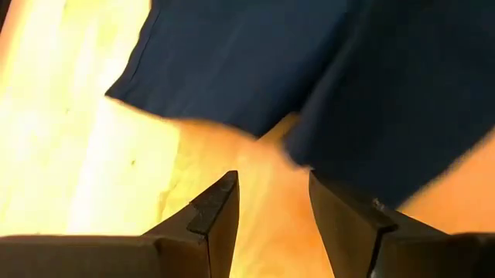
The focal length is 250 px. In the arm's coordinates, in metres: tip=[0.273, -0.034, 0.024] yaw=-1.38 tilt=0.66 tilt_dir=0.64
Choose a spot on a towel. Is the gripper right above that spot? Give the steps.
Towel: at (325, 69)
Spot straight below the gripper: (288, 189)
Offset right in the picture: about 0.025 m
Offset up in the picture: about 0.068 m
Picture right, in the arm's axes = (cos(yaw), sin(yaw)) = (cos(-1.38), sin(-1.38)) = (0.190, -0.982)
Picture up, in the arm's axes = (-sin(yaw), cos(yaw)) = (0.982, 0.190)
Move = offset right * picture right + offset up * picture up = 0.025 * (0.190, -0.982) + 0.068 * (0.982, 0.190) = (0.072, -0.012) m
Target = tip + move = (0.273, -0.034) + (0.072, -0.012) = (0.345, -0.046) m
Distance to move = sqrt(0.072^2 + (-0.012)^2) = 0.073 m
Lined up (within 0.02 m)? 0.073 >= 0.02, so no
